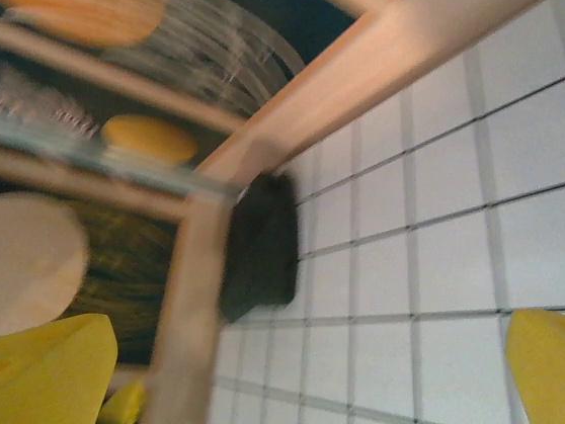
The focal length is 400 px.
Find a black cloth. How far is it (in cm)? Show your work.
Location: (261, 266)
Opposite edges: (255, 306), (274, 175)
Size in the image = √((274 - 255)² + (306 - 175)²) = 132 px
Actual size ≈ 22.3 cm
Distance from the camera = focal length × actual size / size in the image = 400 × 22.3 / 132 = 67.6 cm
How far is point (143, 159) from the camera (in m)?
0.856
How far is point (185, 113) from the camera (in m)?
0.693
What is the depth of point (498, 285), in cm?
35.7
